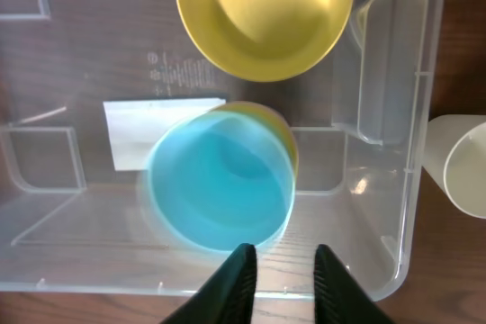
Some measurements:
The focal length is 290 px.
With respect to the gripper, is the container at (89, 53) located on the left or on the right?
left
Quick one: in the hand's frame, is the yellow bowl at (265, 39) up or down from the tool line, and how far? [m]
0.06 meters up
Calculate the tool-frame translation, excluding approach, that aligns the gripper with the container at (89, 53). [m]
0.18 meters left, 0.05 meters up
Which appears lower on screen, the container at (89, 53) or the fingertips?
the fingertips
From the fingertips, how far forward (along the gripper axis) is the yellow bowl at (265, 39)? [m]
0.19 meters
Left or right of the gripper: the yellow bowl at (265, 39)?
left
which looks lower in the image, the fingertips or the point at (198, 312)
the point at (198, 312)
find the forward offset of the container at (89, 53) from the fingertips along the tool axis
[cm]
22 centimeters
